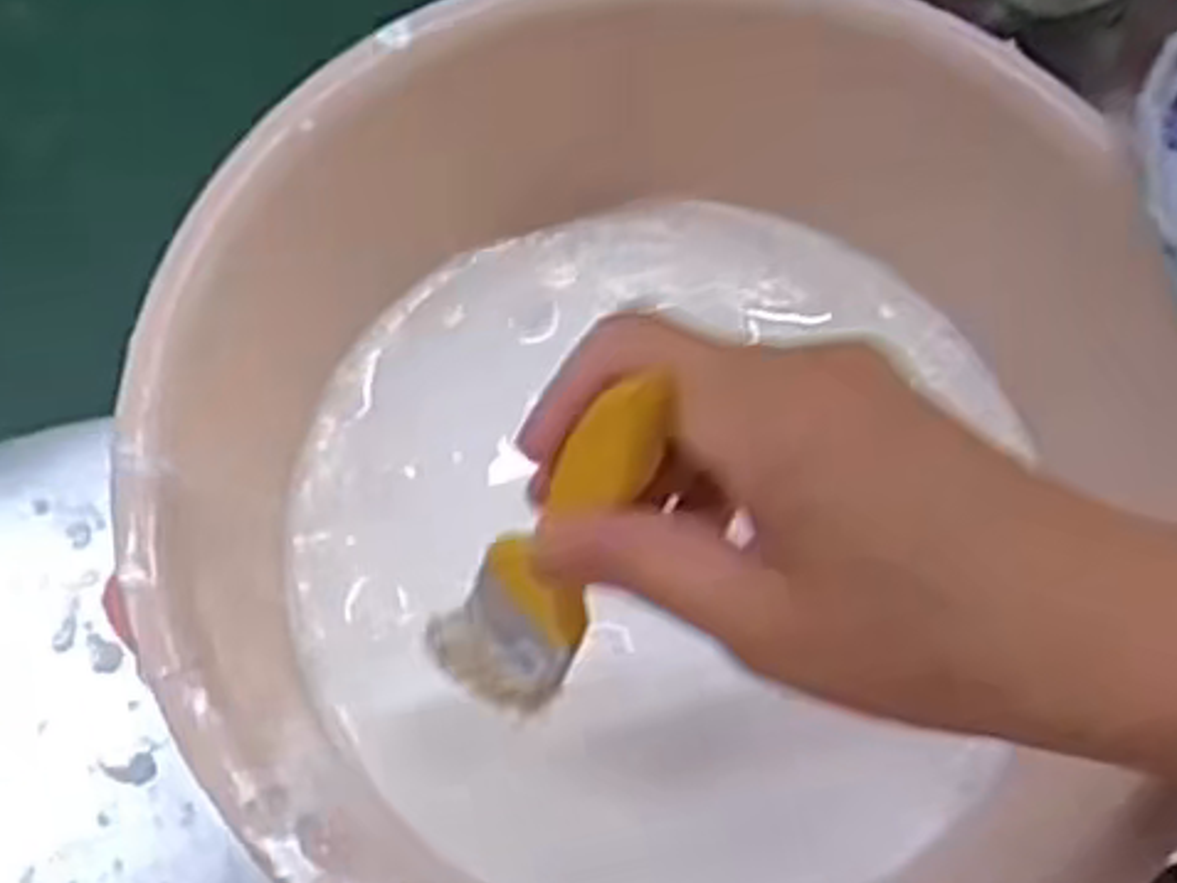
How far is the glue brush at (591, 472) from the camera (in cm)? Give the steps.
Edge pixels: (670, 384), (455, 682)
Physical size parallel to the image plane: about 9.2 cm
Size in pixels = sqrt((670 - 455)^2 + (682 - 384)^2) = 367 px
Focal length: about 1520 px
Depth = focal length * physical size / size in pixels = 1520 * 9.2 / 367 = 38.1 cm
